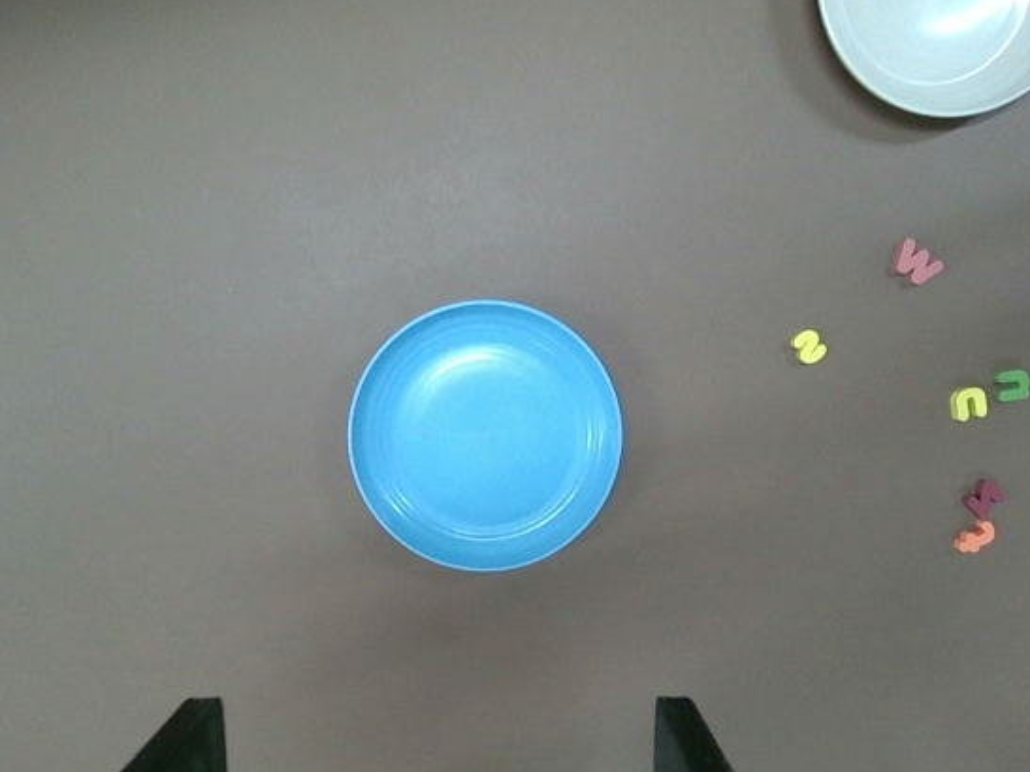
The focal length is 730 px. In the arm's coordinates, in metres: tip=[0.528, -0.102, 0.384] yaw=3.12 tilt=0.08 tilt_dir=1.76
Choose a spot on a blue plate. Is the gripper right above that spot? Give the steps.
Blue plate: at (484, 420)
Going straight down, the gripper lands at: (466, 437)
Error right in the image ≈ 0.015 m
Error up in the image ≈ 0.012 m
Image right, in the arm's axes = (cos(yaw), sin(yaw)) = (cos(3.12), sin(3.12)) = (-1.000, 0.022)
Image up, in the arm's axes = (-sin(yaw), cos(yaw)) = (-0.022, -1.000)
Move = error right × image right + error up × image up = 0.015 × (-1.000, 0.022) + 0.012 × (-0.022, -1.000) = (-0.015, -0.012) m
Target = tip + move = (0.528, -0.102) + (-0.015, -0.012) = (0.513, -0.114) m
Length of the move = √((-0.015)² + (-0.012)²) = 0.019 m
Lined up (within 0.02 m)? 0.019 < 0.02, so yes
